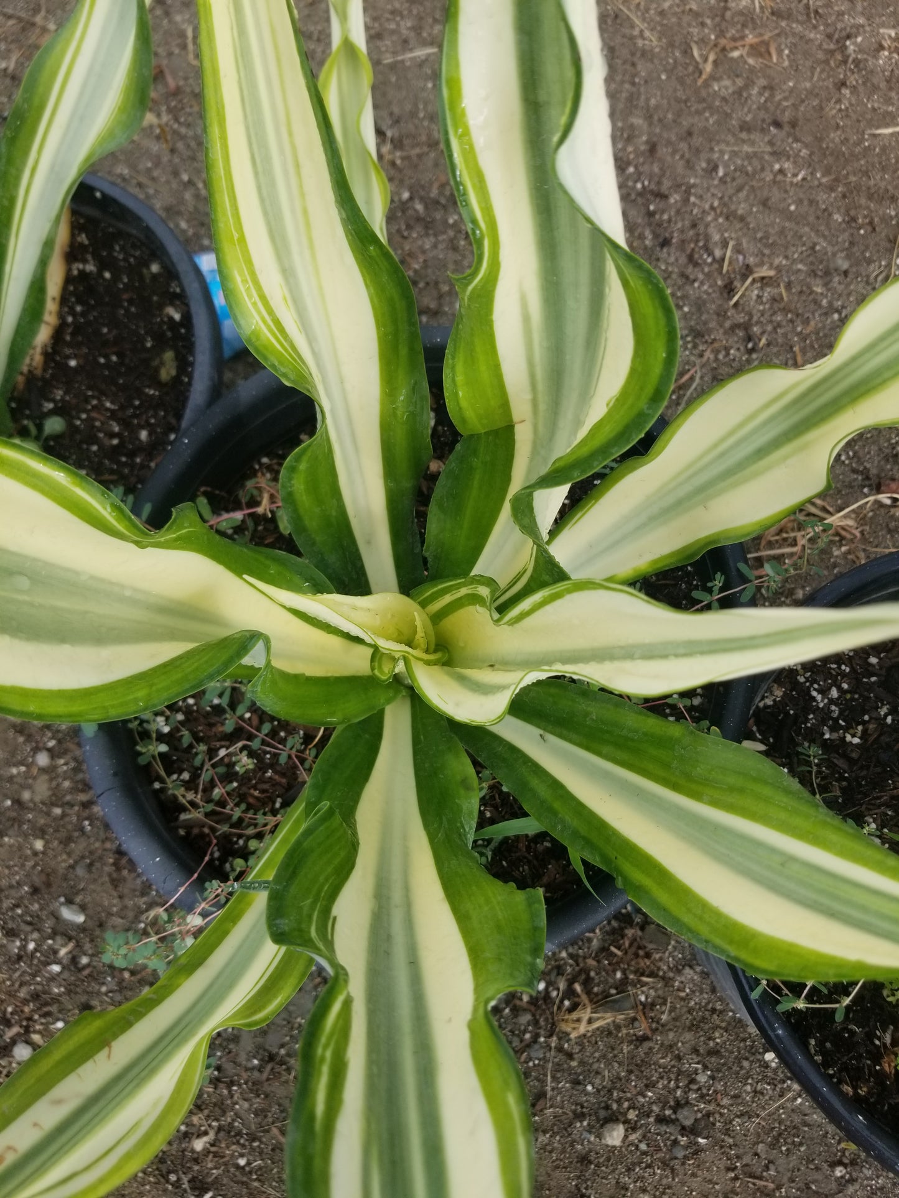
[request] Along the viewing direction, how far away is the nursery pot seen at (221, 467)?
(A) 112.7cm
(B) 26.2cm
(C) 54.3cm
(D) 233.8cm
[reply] C
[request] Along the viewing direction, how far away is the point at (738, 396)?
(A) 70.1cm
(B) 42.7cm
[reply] B
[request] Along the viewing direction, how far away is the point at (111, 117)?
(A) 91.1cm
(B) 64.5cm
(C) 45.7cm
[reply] C
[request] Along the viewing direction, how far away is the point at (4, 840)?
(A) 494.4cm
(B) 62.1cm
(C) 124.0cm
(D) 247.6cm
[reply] B
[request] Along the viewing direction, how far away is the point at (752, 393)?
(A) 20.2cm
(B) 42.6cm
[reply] B
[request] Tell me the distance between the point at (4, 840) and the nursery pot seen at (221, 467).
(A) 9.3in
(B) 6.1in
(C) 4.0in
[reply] A
